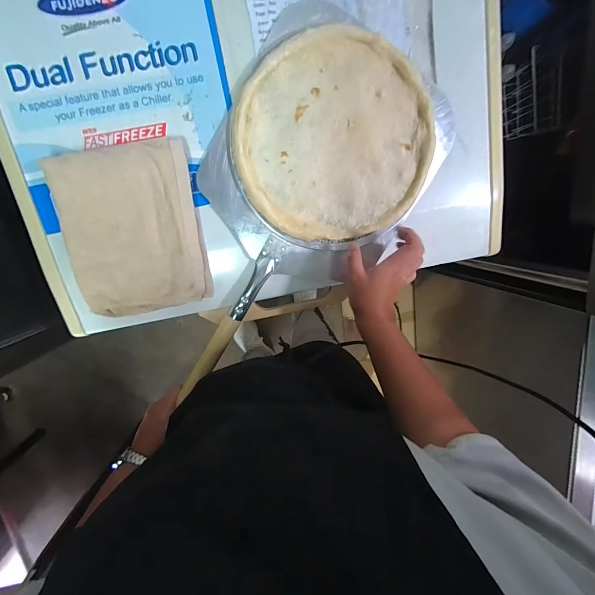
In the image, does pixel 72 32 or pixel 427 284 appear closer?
pixel 72 32

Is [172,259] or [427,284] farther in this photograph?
[427,284]

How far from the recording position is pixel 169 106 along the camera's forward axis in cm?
41.7

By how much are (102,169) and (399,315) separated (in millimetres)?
1155

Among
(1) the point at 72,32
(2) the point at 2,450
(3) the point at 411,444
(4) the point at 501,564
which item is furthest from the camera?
(2) the point at 2,450

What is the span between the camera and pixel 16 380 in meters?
1.275

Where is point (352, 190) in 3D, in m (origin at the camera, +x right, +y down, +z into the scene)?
(0.081, -0.159, 0.451)

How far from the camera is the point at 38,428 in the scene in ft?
4.205

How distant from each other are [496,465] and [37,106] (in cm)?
69.1

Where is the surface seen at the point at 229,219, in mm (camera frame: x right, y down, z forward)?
(-103, -118, 458)

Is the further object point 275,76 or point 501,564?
point 275,76

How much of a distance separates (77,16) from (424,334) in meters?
1.317

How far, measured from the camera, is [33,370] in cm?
133.0

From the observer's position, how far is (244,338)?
1.237m

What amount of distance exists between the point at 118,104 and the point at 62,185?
13.4cm

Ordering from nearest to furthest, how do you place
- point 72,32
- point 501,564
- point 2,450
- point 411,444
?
point 501,564
point 411,444
point 72,32
point 2,450

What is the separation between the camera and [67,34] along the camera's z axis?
39.0 centimetres

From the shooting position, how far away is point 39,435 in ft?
4.086

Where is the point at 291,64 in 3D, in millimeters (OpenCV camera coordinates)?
(-9, -311, 403)

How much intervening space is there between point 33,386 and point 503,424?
1.869 metres

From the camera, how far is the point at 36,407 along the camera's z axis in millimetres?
1309

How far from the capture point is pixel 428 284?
1.255m

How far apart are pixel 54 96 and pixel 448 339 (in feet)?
4.260
